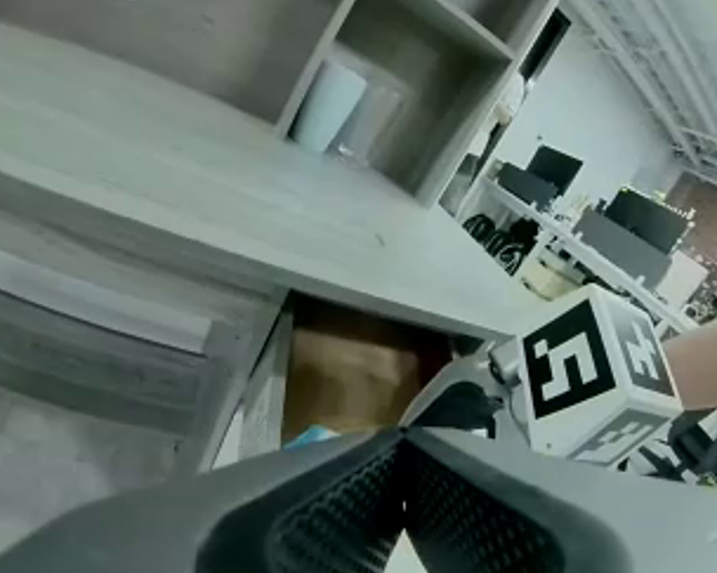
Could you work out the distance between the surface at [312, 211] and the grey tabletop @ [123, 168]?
149 millimetres.
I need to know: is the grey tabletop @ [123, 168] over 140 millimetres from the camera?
Yes.
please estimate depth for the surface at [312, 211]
301 millimetres.
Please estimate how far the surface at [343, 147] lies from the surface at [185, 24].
315 millimetres.
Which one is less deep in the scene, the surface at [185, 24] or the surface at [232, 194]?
The surface at [232, 194].
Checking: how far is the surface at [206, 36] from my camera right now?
456 millimetres.
